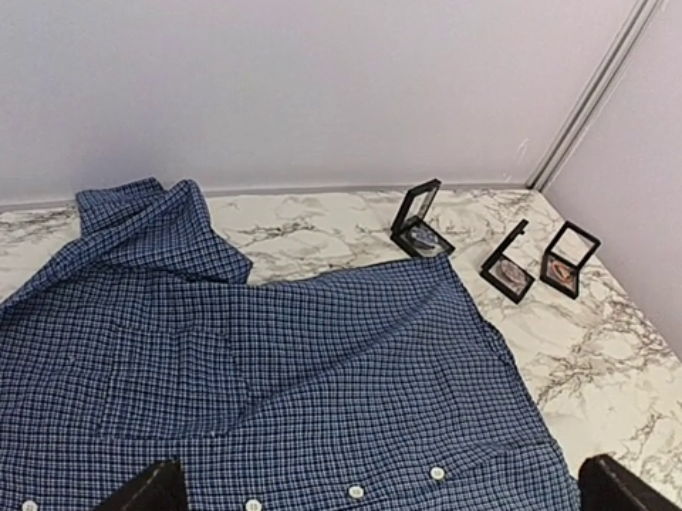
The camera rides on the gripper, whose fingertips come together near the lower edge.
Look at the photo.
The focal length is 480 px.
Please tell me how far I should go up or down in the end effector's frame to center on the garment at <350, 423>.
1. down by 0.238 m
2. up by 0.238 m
1. down by 0.238 m
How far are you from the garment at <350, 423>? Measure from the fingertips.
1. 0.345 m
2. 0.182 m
1. 0.345 m
